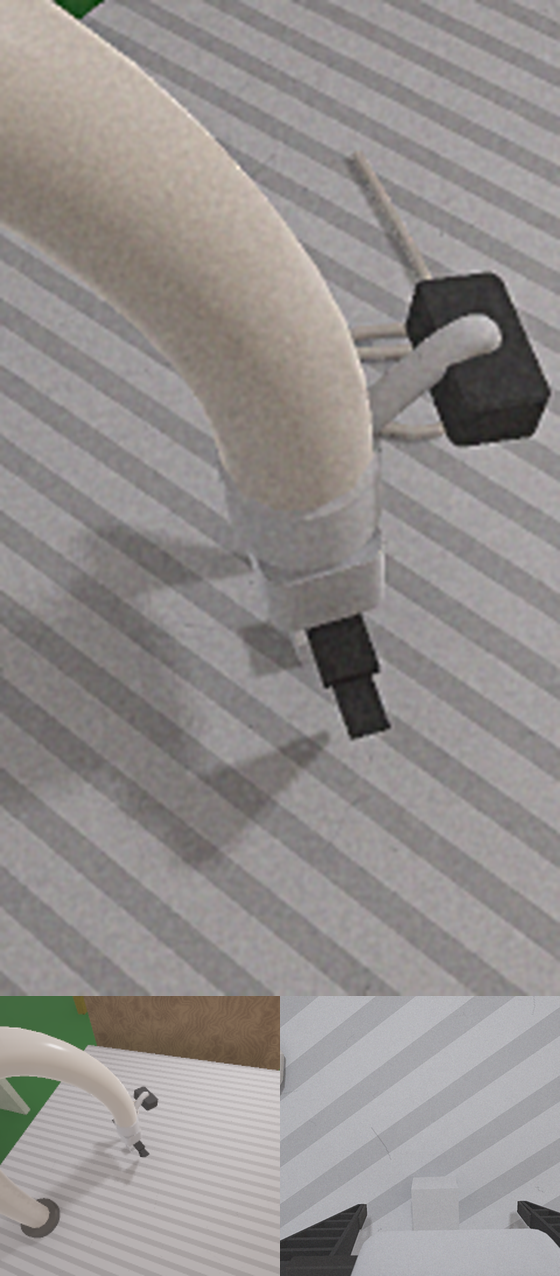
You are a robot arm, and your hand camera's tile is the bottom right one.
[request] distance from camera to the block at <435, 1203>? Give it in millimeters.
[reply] 133 mm
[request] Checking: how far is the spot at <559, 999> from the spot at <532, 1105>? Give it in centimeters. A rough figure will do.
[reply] 5 cm
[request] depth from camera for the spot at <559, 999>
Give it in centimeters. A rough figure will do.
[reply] 13 cm
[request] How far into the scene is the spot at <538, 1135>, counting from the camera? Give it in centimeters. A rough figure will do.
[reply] 14 cm
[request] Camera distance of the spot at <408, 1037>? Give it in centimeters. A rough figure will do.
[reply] 14 cm
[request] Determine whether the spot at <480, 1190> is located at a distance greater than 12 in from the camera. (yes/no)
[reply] No
